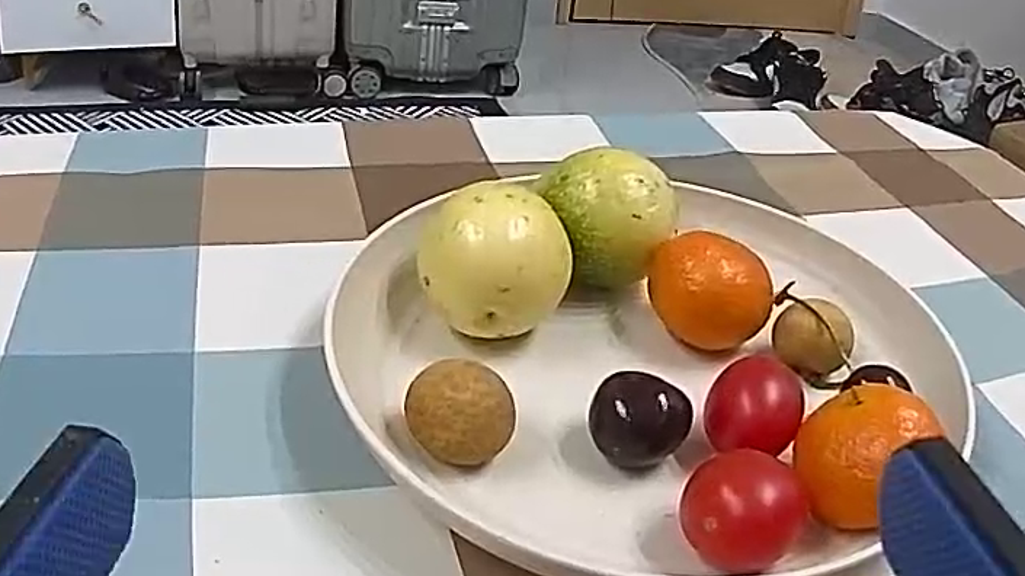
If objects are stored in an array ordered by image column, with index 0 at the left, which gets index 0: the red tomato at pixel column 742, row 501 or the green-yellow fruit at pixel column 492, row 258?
the green-yellow fruit

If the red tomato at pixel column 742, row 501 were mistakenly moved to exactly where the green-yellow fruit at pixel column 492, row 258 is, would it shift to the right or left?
left

